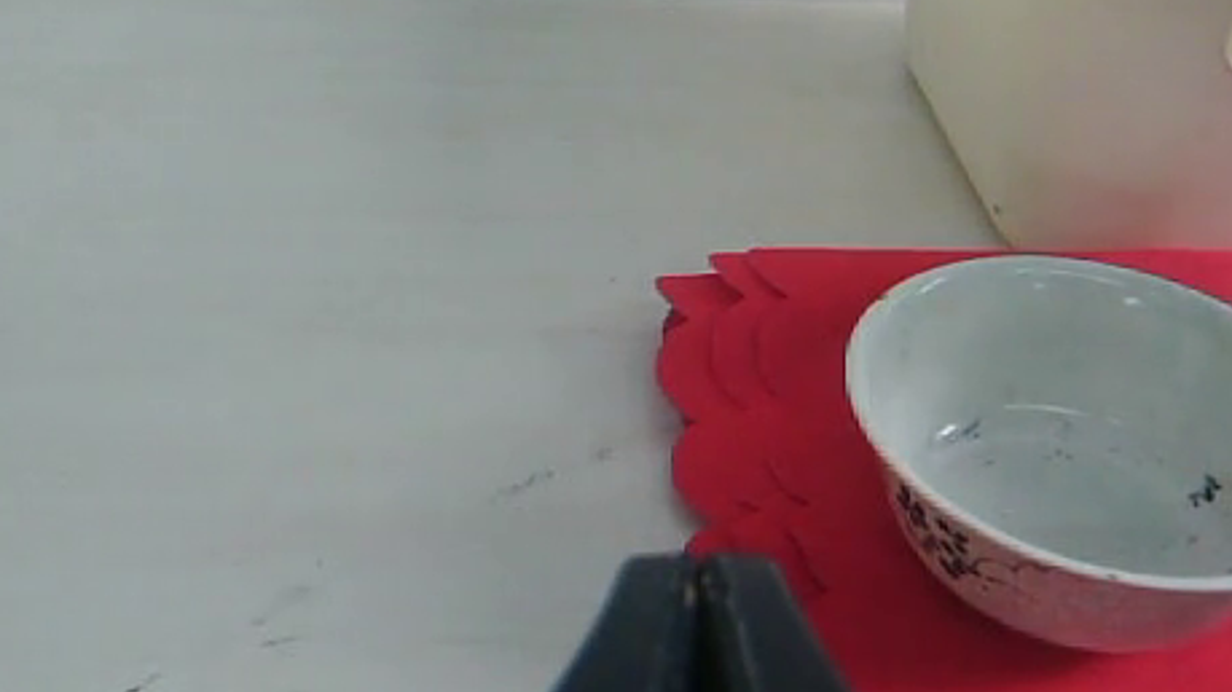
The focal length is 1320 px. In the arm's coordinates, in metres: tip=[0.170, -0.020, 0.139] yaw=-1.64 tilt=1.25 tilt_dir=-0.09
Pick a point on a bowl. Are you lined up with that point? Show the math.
Bowl: pixel (1104, 443)
Going straight down, the gripper lands: below the image
Gap right in the image ≈ 0.121 m
Gap up in the image ≈ 0.191 m
Image right, in the arm's axes = (cos(yaw), sin(yaw)) = (cos(-1.64), sin(-1.64)) = (-0.069, -0.998)
Image up, in the arm's axes = (-sin(yaw), cos(yaw)) = (0.998, -0.069)
Move = gap right × image right + gap up × image up = 0.121 × (-0.069, -0.998) + 0.191 × (0.998, -0.069) = (0.182, -0.134) m
Goal = tip + move = (0.170, -0.020) + (0.182, -0.134) = (0.352, -0.154) m
Distance to move = √(0.182² + (-0.134)²) = 0.226 m
Lined up (within 0.02 m)? 0.226 ≥ 0.02, so no
